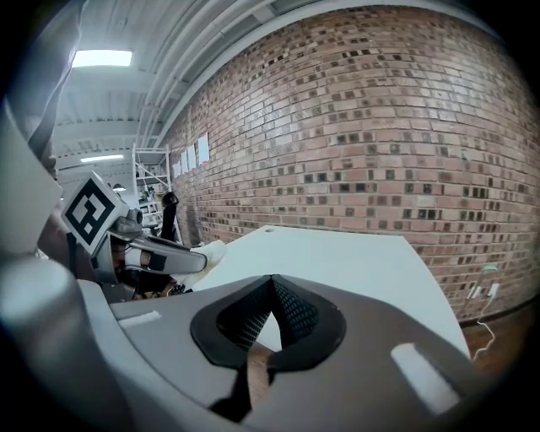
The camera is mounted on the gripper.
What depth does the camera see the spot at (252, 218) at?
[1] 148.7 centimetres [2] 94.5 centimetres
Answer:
[2]
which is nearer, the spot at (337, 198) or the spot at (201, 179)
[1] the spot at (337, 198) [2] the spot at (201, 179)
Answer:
[1]
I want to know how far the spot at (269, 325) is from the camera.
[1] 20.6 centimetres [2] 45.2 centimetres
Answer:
[1]
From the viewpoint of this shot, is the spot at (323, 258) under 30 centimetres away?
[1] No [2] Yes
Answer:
[1]
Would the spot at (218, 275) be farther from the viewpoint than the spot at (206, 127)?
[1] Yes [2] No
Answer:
[2]
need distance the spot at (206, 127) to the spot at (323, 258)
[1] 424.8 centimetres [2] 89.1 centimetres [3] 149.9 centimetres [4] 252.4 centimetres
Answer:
[3]
